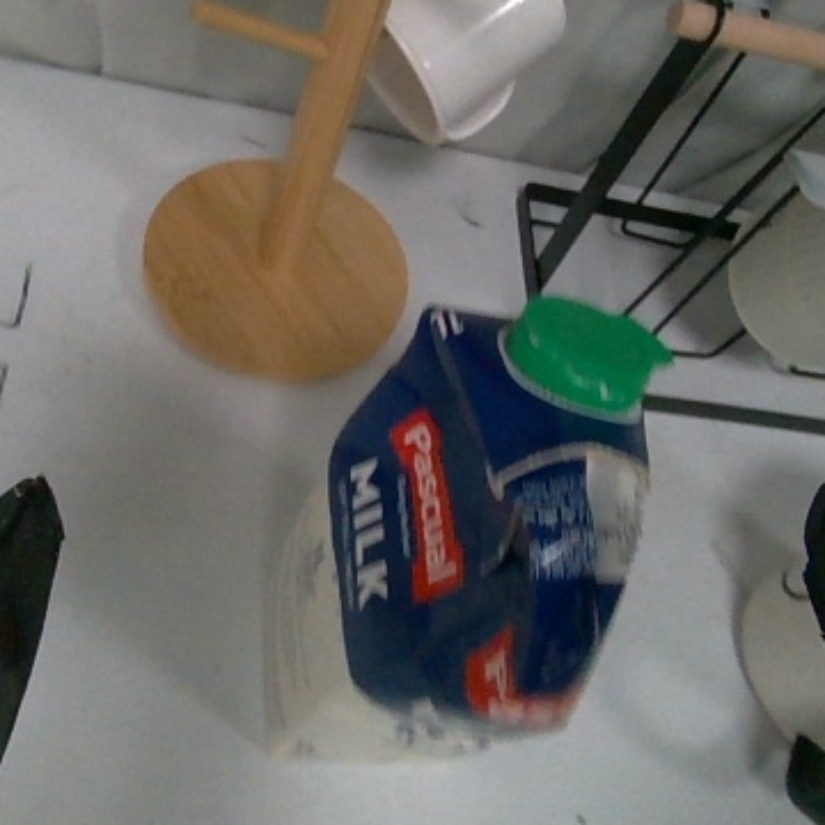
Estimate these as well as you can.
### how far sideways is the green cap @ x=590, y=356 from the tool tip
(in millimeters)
The lateral move that lines the hand up with the green cap @ x=590, y=356 is 44 millimeters to the right.

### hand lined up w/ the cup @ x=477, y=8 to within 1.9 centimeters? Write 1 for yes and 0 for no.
0

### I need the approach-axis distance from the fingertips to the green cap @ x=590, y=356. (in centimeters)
Projected onto the approach axis, the distance from the fingertips to the green cap @ x=590, y=356 comes to 7.8 centimeters.

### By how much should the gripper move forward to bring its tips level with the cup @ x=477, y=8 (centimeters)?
Projected onto the approach axis, the distance from the fingertips to the cup @ x=477, y=8 comes to 26.3 centimeters.

